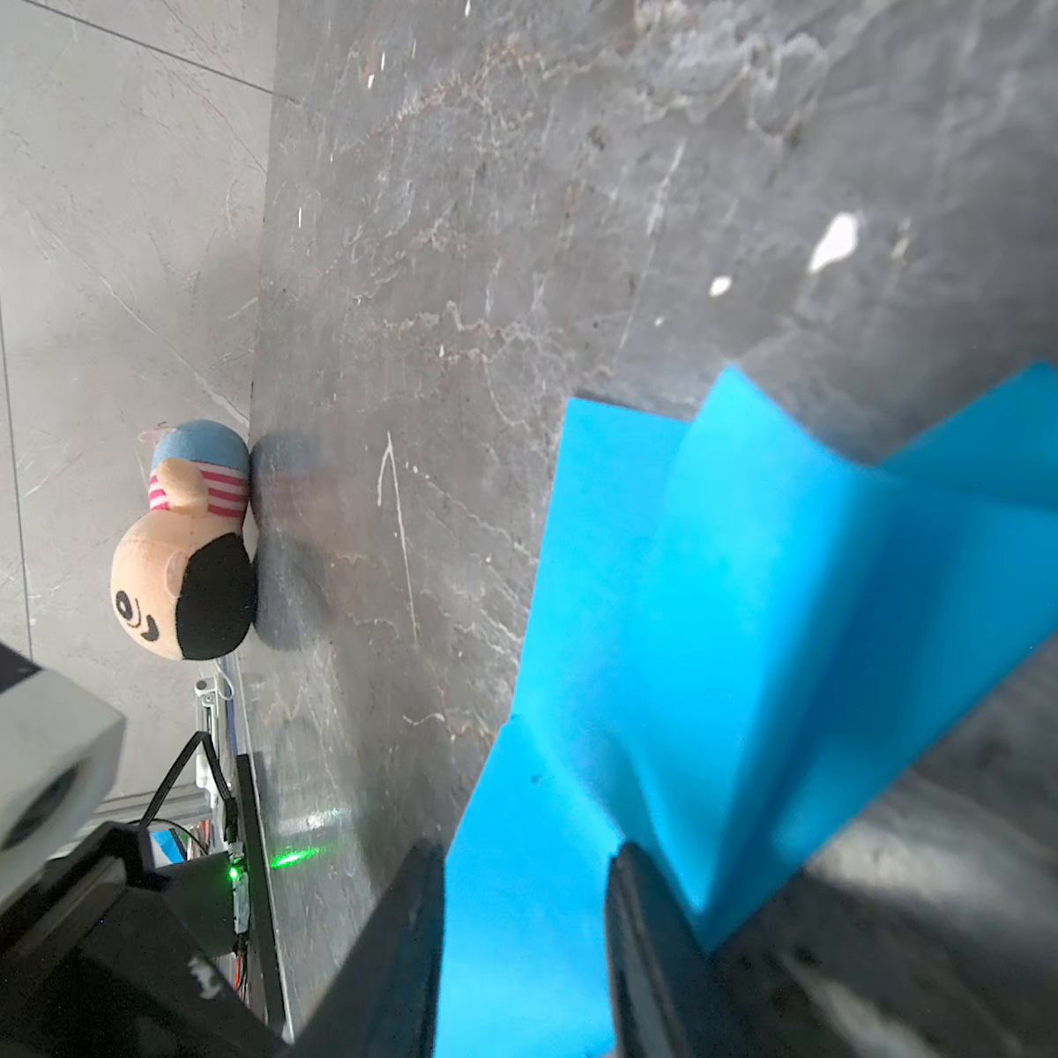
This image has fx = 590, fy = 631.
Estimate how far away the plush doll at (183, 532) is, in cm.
41.4
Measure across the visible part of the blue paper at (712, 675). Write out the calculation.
True span: about 6.6 cm
Opposite edges: (551, 504), (847, 820)
Apparent span = sqrt((847 - 551)^2 + (820 - 504)^2) = 433 px
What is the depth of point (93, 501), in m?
0.556
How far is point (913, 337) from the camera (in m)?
0.061
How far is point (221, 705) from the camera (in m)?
0.583
